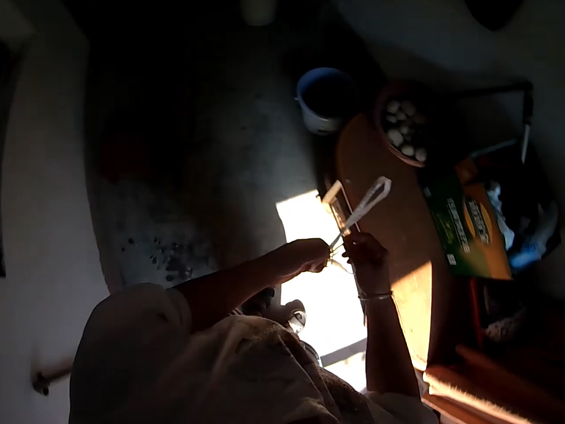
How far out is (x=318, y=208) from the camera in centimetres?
134.8

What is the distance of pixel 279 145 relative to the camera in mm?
1403

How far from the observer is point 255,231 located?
53.49 inches

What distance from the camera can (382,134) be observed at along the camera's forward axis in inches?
33.29

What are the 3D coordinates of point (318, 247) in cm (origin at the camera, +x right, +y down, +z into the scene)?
(6.2, 6.1, 45.8)

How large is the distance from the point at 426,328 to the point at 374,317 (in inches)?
23.10

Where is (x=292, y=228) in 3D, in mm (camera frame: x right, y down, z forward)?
(49, 86, 1367)

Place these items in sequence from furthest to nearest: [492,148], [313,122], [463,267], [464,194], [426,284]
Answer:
[313,122], [426,284], [463,267], [464,194], [492,148]

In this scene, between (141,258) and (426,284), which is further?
(141,258)

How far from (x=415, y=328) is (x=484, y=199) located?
1.643 ft

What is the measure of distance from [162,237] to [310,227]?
2.571 feet

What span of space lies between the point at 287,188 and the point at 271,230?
233mm

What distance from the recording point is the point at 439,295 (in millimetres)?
810

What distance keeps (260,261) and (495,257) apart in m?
0.616

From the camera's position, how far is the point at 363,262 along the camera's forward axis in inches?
16.36

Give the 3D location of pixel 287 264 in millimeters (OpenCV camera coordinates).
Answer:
(9, 88, 448)

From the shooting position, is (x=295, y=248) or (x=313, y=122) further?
(x=313, y=122)

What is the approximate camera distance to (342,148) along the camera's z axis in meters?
0.882

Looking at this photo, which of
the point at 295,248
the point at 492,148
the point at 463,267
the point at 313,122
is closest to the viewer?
the point at 295,248

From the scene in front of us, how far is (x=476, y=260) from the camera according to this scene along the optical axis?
25.15 inches

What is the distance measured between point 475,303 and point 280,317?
2.809 feet

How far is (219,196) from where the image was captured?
1.371 m
